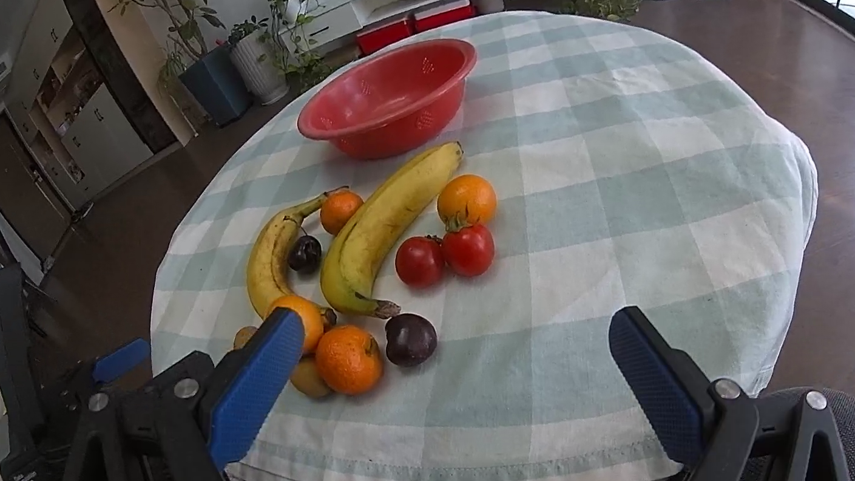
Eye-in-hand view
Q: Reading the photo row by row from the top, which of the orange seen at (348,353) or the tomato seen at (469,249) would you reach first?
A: the tomato
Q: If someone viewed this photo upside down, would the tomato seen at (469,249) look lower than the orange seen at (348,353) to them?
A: yes
